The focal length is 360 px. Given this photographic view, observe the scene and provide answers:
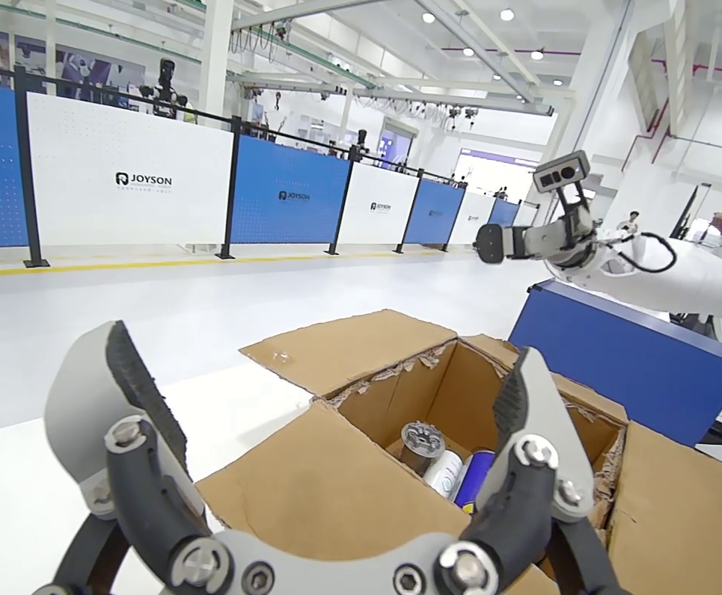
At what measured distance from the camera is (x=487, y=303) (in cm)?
425.6

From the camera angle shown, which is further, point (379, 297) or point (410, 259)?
point (410, 259)

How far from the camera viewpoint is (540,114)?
811.4 centimetres

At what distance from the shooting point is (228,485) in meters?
0.219

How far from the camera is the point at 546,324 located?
4.199 ft

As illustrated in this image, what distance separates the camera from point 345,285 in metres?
3.473

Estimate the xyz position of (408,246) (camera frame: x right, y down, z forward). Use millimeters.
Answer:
(761, -825, 6026)

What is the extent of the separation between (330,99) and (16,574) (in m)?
9.377

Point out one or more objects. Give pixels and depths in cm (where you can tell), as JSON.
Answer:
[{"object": "blue cabinet", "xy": [622, 349], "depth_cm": 115.5}, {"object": "cylinder", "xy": [421, 444]}, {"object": "box", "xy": [314, 498], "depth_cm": 22.0}]

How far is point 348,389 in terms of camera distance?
34.3cm

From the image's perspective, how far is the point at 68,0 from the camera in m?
6.495

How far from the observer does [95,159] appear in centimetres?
225.2

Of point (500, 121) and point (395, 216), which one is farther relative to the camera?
point (500, 121)

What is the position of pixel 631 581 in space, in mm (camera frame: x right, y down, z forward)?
(168, 174, 203)

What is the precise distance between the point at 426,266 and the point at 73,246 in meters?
4.020

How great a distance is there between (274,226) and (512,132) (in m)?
7.084

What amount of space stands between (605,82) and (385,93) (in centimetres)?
429.6

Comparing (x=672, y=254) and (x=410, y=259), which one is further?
(x=410, y=259)
